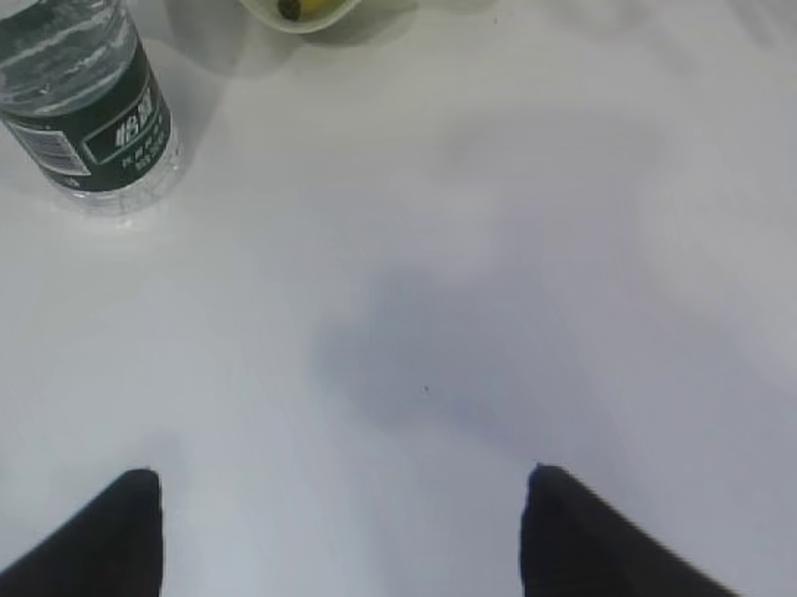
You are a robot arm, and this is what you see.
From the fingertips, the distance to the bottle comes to 7.0 inches.
